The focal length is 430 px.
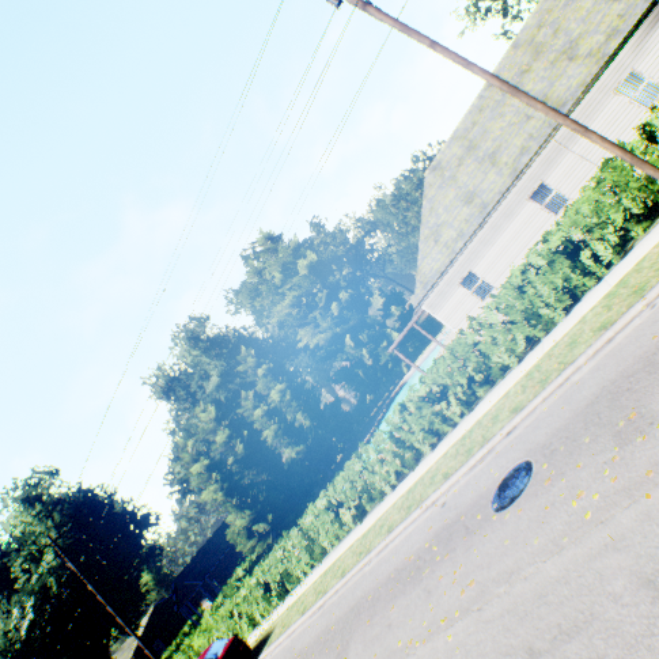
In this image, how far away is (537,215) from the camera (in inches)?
776

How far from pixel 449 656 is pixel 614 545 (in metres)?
2.99

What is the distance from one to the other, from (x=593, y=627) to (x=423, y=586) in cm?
464

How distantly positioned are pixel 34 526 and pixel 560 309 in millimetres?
48858

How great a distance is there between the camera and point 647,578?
4605 millimetres

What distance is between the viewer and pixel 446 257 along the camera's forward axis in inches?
865

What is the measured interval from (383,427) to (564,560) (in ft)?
117

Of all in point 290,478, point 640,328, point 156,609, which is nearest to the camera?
point 640,328

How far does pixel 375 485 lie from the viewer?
16510 mm

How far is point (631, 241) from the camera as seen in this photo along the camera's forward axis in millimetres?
11808

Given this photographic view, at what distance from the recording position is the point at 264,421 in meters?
45.9

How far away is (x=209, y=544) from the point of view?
1883 inches

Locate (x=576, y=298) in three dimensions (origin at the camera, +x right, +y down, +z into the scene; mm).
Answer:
(6965, -965, 12637)

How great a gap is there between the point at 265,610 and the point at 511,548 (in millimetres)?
18192

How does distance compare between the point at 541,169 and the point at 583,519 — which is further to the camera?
the point at 541,169

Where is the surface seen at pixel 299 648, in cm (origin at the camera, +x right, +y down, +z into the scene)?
(-92, 917, 1356)

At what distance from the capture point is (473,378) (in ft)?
47.5

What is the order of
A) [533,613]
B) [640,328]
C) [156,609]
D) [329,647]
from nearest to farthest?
[533,613] → [640,328] → [329,647] → [156,609]

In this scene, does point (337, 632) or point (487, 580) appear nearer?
point (487, 580)

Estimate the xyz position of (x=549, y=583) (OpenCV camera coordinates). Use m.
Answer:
(2.68, 3.07, 5.80)

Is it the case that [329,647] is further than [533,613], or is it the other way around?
[329,647]

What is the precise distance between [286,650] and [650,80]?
24293 mm

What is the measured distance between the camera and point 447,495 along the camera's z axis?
11213 millimetres
